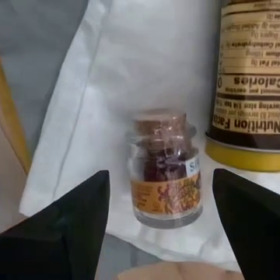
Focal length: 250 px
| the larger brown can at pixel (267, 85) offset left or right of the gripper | 1.9 in right |
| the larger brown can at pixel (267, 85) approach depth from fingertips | 0.6 in |
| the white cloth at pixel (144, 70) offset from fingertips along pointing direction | 2.0 in |
